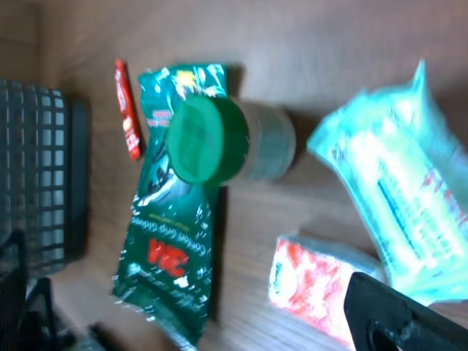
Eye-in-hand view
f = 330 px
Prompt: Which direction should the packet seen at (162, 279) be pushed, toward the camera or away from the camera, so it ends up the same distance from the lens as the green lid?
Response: Toward the camera.

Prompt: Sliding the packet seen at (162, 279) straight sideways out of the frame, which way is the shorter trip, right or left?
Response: Left.

